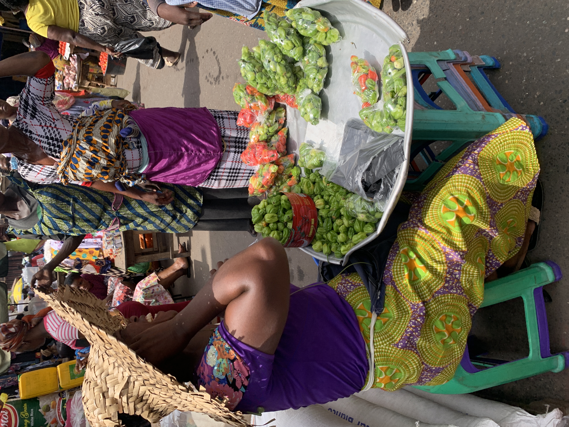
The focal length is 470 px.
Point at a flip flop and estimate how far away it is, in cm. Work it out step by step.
Position in the image: (539, 206)
Edge pixels: (532, 250), (539, 180)
Span in pixels = √((539 − 532)² + (250 − 180)²) = 70 px
Actual span ≈ 23.0 cm
Depth = focal length × actual span / span in pixels = 470 × 23.0 / 70 = 154.4 cm
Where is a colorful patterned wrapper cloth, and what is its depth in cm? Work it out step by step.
Position in the image: (448, 257)
Edge pixels: (379, 387), (520, 120)
Span in pixels = √((520 − 379)² + (387 − 120)²) = 302 px
Actual span ≈ 83.0 cm
Depth = focal length × actual span / span in pixels = 470 × 83.0 / 302 = 129.2 cm
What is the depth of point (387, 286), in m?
1.291
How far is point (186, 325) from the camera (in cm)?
112.9
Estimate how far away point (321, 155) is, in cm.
154.3
